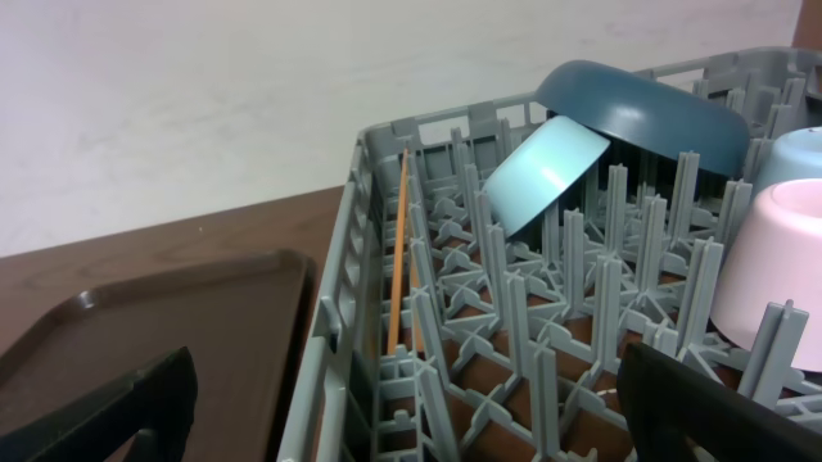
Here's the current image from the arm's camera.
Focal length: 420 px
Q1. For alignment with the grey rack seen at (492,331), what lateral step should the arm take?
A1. Just about 6.1 cm right.

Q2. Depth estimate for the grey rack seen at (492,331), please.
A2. Roughly 30.6 cm from the viewpoint.

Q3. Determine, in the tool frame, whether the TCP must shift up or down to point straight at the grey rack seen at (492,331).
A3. It's down in the gripper's frame.

